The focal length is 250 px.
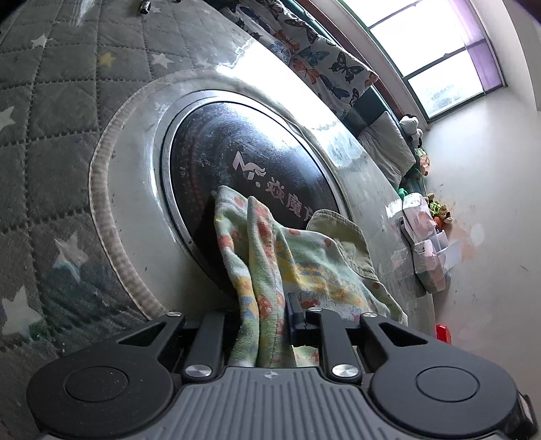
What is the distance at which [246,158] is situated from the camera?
22.5 cm

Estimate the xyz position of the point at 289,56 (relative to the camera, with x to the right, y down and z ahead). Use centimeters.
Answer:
(11.3, -120.0, 133.9)

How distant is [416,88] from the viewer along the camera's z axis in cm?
215.6

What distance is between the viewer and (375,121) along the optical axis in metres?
1.78

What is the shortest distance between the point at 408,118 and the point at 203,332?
2455 millimetres

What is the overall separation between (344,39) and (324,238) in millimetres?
2237

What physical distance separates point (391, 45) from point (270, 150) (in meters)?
2.79

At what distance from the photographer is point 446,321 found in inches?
57.84

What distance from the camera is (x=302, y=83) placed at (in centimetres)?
43.2

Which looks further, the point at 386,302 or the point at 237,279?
the point at 386,302

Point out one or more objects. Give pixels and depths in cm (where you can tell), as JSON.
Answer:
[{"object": "white table", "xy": [142, 190], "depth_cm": 14.1}, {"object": "grey quilted star mat", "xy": [51, 135]}, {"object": "butterfly-print cloth", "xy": [314, 58], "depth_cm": 138.1}, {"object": "pale green garment", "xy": [271, 264]}, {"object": "dark round plate", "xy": [243, 149], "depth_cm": 22.7}]

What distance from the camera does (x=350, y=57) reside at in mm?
1373

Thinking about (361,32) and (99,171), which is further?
(361,32)

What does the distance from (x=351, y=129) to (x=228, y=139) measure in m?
1.93

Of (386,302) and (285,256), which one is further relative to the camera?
(386,302)

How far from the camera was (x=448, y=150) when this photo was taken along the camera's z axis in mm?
2087

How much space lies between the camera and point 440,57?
1737mm

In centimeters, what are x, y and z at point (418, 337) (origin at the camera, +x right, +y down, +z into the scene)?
(5.0, 3.4, 7.1)
